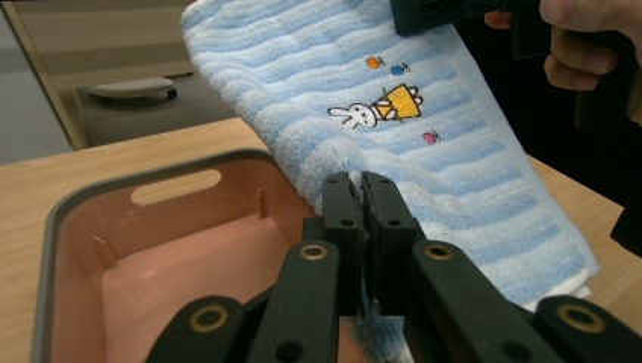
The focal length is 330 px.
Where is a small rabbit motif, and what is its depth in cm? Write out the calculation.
Position in the image: (395, 106)
Edges: (336, 117), (421, 97)
Size in the image = √((421 - 336)² + (117 - 97)²) = 87 px
Real size ≈ 5.1 cm
Depth = focal length × real size / size in the image = 330 × 5.1 / 87 = 19.3 cm
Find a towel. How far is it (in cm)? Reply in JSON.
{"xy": [359, 99], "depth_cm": 18.6}
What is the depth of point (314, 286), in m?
0.060
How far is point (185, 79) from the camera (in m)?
2.026
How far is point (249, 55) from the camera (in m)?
0.194
